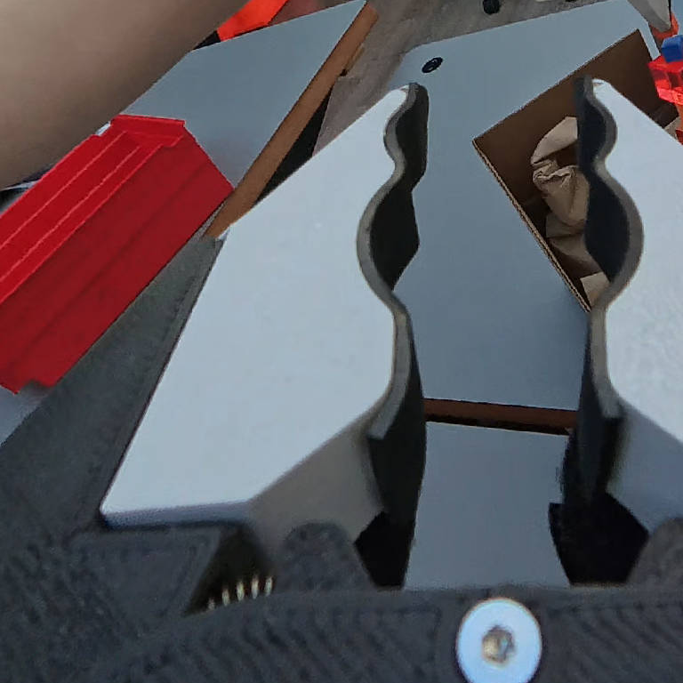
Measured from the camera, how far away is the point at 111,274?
818 mm

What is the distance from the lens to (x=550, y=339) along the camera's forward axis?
601 millimetres

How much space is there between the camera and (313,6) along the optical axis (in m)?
3.787

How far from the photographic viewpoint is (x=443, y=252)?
749mm

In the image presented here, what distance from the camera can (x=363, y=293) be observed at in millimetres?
88

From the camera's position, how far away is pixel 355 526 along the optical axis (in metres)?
0.083

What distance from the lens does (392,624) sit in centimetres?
5.9

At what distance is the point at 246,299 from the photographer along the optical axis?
9.1 cm

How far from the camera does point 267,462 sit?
7.5 centimetres
